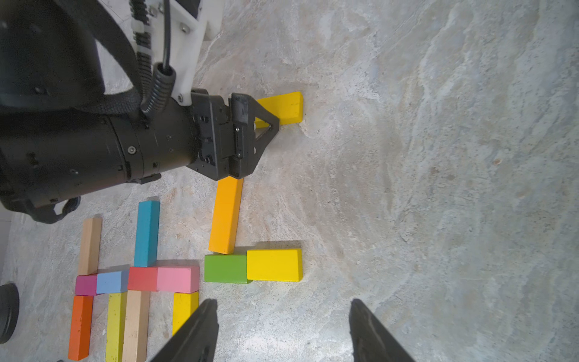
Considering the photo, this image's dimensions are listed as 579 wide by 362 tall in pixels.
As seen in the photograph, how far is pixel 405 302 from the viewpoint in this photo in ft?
0.59

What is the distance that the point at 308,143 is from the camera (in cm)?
23.7

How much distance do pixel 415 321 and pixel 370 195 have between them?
10.8 centimetres

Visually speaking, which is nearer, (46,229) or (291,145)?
(291,145)

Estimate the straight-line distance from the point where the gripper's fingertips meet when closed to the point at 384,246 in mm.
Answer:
138

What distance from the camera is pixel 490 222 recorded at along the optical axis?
0.17 metres

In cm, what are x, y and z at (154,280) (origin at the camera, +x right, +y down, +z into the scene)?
(-17.3, 11.4, 27.8)

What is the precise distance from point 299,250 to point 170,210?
0.686ft

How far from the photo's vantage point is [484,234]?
16.7 centimetres

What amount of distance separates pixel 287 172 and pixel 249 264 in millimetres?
107

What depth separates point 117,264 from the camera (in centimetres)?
33.4

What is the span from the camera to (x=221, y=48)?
1.036 ft

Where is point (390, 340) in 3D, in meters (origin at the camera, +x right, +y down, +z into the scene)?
(0.037, 0.047, 0.069)

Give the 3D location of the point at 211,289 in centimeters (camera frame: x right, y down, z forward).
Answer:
(-8.8, 11.7, 25.9)

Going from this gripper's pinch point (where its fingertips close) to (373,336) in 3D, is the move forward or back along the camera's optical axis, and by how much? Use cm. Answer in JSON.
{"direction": "back", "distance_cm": 2.5}

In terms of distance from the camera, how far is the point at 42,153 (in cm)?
11.8

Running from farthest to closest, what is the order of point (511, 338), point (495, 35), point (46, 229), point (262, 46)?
point (46, 229) → point (262, 46) → point (495, 35) → point (511, 338)

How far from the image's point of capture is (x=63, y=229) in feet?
1.36

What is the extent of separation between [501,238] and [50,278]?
2.284ft

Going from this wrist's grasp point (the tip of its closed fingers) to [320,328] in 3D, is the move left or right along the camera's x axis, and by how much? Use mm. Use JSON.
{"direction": "right", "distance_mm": 39}

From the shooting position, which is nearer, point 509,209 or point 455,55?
point 509,209

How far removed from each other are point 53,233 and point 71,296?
0.491 ft

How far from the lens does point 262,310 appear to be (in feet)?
0.75

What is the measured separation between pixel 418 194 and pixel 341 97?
0.12 metres

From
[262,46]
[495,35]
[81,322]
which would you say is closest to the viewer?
[495,35]

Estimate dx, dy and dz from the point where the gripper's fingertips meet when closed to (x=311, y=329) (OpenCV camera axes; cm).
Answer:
(3.0, 8.0, 11.1)
